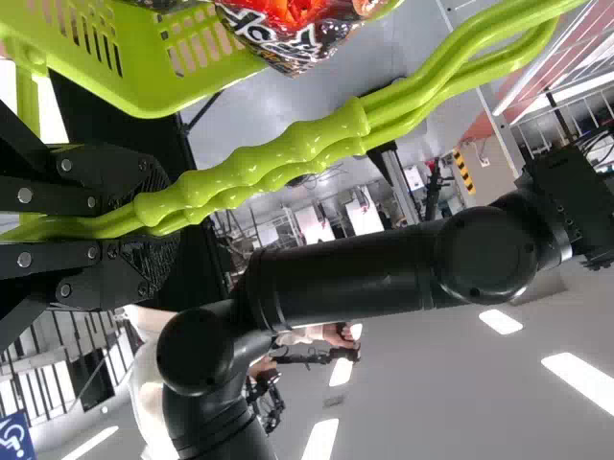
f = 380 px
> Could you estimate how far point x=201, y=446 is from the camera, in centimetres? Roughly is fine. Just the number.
34
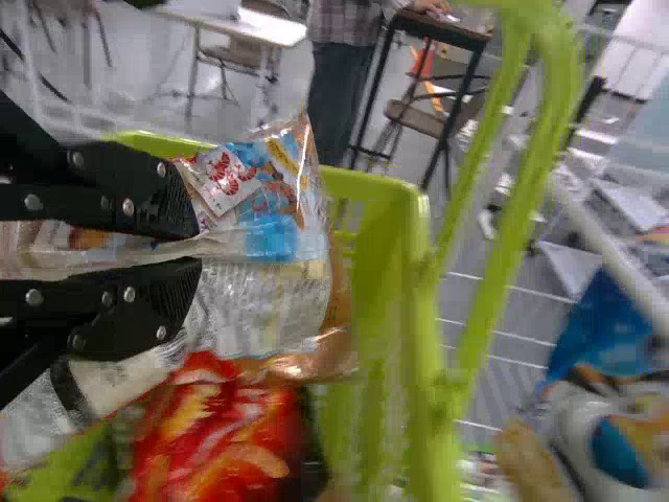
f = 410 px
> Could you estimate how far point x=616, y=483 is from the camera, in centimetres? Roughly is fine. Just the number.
30
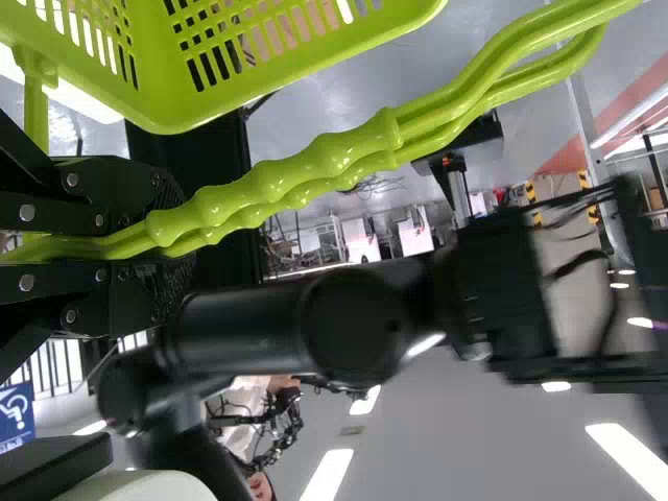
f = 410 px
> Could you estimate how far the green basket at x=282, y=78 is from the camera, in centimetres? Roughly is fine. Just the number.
35
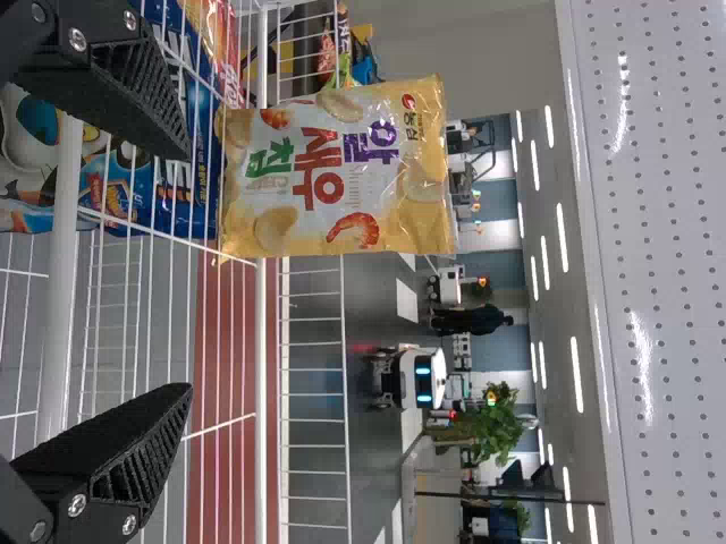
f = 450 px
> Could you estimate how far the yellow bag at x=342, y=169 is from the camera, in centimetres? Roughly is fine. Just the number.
42
